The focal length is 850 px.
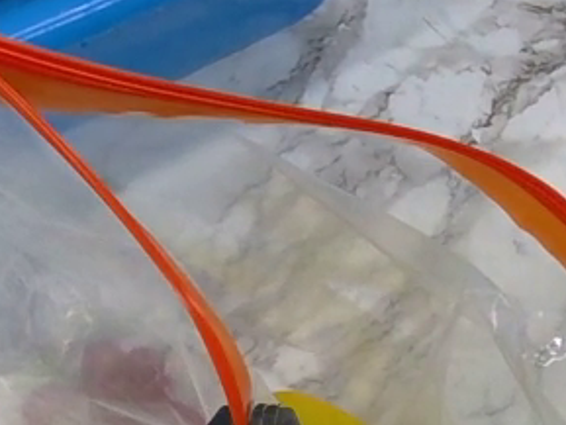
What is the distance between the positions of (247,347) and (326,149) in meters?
0.113

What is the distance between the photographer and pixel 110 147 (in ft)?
1.338

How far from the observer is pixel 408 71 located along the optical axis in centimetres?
46.6

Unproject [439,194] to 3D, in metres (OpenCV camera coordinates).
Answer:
(0.080, -0.008, 0.439)

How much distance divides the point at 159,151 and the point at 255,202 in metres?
0.052

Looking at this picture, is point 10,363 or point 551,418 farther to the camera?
point 551,418

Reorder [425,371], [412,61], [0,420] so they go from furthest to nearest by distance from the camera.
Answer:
[412,61] → [425,371] → [0,420]

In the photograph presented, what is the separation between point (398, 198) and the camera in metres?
0.433

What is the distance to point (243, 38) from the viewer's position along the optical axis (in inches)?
17.06

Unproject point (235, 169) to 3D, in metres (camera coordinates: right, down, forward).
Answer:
(-0.023, -0.020, 0.418)

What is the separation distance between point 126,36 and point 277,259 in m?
0.124

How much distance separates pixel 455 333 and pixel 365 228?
0.068m

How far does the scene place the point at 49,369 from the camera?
13.65 inches

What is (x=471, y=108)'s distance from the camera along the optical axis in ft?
1.529

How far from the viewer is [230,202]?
411 millimetres

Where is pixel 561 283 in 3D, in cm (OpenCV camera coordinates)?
(14.3, 3.7, 43.4)

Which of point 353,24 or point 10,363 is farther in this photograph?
point 353,24

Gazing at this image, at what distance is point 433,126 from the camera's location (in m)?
0.455

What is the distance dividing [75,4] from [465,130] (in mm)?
240

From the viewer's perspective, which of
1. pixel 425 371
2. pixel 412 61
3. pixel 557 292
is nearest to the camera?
pixel 425 371

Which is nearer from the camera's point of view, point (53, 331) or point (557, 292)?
point (53, 331)

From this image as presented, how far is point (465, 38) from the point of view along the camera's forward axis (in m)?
0.484

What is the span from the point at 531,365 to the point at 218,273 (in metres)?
0.161
